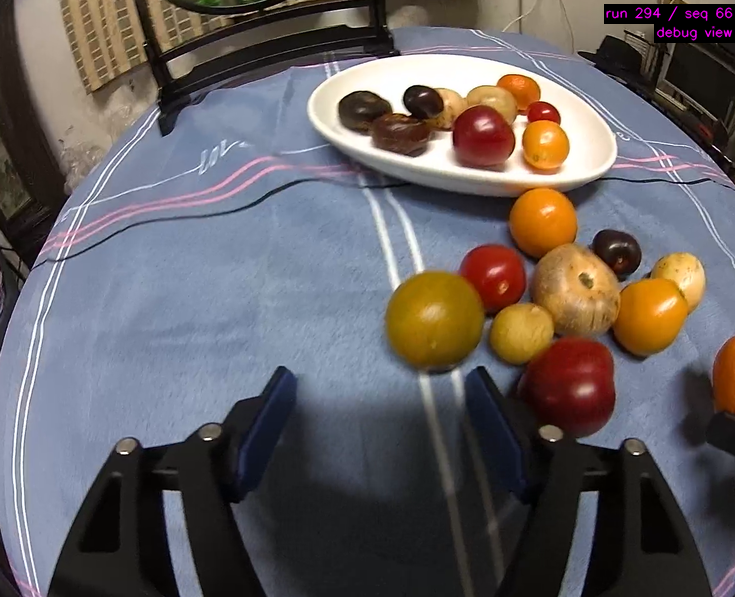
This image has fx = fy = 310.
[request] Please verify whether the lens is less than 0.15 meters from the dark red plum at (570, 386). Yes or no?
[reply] yes
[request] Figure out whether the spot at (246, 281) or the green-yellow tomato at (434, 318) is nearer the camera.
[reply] the green-yellow tomato at (434, 318)
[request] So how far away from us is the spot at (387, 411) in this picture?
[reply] 0.12 meters
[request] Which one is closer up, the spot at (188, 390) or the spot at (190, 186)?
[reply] the spot at (188, 390)
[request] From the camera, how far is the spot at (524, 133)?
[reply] 0.17 meters
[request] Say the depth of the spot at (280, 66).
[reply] 0.38 meters
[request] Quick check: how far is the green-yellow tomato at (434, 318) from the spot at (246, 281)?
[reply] 0.10 meters
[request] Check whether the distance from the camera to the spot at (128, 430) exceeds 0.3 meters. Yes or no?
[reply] no
